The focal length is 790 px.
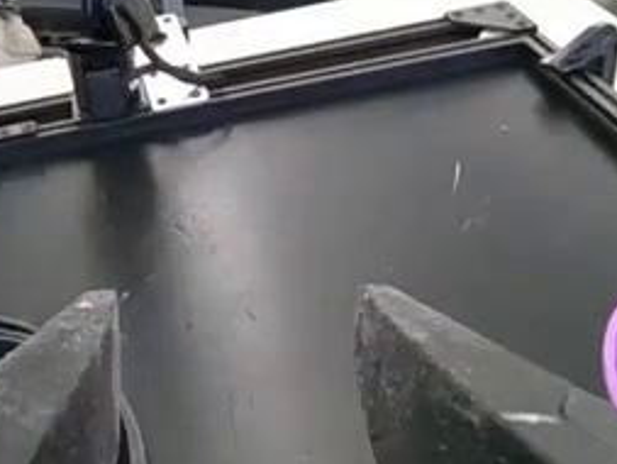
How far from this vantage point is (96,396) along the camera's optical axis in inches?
3.46

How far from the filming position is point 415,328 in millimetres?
94

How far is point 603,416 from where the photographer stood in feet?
0.250

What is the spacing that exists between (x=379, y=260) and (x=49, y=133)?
11.74 inches

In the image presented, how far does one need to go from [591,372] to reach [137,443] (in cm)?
28.7

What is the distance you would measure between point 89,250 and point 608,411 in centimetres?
51.0

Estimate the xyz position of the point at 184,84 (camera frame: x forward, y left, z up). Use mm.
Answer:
(685, 110, 129)

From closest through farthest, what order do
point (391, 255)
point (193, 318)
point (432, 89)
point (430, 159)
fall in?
point (193, 318) < point (391, 255) < point (430, 159) < point (432, 89)

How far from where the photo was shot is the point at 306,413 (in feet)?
1.450

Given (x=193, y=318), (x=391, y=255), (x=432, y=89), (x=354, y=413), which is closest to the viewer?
(x=354, y=413)

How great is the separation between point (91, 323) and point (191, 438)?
0.355 metres

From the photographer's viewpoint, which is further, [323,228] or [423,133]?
[423,133]

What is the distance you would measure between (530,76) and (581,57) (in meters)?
0.045

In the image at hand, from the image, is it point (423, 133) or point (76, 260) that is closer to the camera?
point (76, 260)

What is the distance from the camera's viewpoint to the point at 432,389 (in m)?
0.086

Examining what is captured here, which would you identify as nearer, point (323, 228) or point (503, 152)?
point (323, 228)

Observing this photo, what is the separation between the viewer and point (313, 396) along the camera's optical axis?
1.479 ft

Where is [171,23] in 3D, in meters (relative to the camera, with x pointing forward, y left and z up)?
(0.783, 0.138, 0.210)

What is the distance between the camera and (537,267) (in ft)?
1.738

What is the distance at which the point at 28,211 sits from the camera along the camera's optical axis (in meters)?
0.592

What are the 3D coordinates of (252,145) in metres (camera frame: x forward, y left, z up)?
(0.649, 0.047, 0.071)

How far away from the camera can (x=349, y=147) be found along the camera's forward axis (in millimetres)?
641
